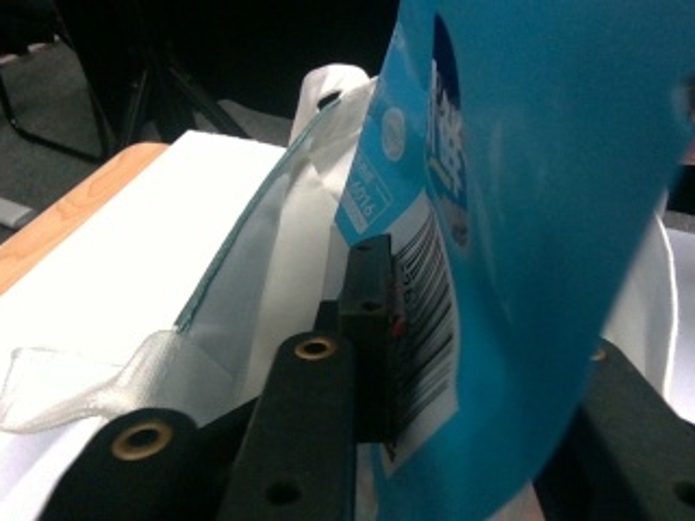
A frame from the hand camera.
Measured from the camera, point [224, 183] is 37.8 centimeters away.
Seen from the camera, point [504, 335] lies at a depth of 6.7 centimeters.
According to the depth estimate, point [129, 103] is 130.5 centimeters from the camera.
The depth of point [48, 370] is 14.1 centimeters.
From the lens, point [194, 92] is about 130.9 centimeters away.
